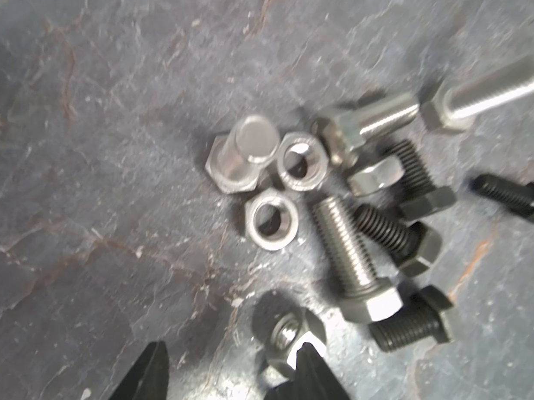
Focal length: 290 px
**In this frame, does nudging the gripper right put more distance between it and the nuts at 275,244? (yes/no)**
No

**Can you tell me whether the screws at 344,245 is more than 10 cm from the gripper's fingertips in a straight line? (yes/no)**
No

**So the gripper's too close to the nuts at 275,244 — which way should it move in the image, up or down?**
Down

